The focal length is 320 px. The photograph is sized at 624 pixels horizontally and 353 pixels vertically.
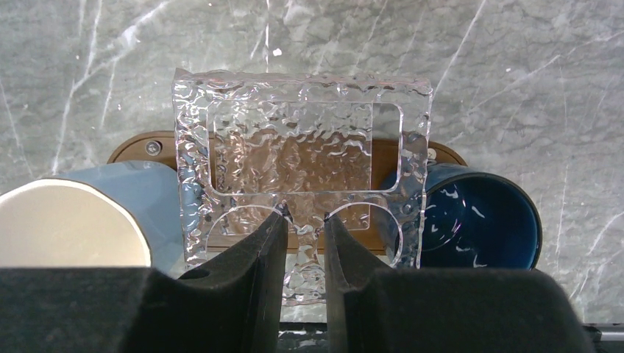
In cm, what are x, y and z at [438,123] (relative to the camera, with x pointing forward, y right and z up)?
(28.6, 10.9, 4.7)

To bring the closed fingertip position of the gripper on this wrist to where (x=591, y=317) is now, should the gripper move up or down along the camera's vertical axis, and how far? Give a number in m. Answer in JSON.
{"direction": "down", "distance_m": 0.132}

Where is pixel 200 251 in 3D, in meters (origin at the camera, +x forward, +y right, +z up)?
(0.141, -0.052, -0.034)

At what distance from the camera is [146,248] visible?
15.1cm

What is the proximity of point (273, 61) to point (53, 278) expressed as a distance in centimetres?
25.9

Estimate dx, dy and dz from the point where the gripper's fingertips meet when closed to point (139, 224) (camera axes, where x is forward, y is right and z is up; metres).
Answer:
(0.000, -0.078, -0.005)

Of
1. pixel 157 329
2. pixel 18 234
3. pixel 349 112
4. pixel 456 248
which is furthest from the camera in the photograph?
pixel 456 248

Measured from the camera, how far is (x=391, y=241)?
157 mm

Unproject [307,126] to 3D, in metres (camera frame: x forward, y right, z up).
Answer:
(0.135, -0.004, 0.020)

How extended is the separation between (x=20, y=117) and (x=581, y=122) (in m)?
0.50

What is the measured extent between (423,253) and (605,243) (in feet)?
0.68

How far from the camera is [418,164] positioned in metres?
0.14

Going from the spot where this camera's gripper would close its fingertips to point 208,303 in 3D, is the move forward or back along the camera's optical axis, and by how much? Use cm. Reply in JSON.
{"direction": "back", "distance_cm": 10.3}

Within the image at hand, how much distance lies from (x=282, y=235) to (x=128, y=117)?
0.23m

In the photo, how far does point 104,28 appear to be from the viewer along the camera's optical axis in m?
0.26

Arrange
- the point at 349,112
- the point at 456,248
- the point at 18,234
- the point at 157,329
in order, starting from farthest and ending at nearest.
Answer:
the point at 456,248, the point at 18,234, the point at 349,112, the point at 157,329

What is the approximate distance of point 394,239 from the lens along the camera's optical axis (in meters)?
0.16

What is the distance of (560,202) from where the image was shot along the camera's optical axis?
0.31 metres

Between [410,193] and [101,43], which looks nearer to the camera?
[410,193]

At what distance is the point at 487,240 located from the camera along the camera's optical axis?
0.23 m

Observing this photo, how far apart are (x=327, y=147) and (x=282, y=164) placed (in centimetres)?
2.1

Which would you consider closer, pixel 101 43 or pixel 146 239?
pixel 146 239

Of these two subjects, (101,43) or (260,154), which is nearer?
(260,154)

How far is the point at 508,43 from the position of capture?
10.83 inches

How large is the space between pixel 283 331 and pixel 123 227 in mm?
220

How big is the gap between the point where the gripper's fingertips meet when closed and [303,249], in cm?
1.7

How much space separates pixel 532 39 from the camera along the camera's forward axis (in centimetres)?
27.5
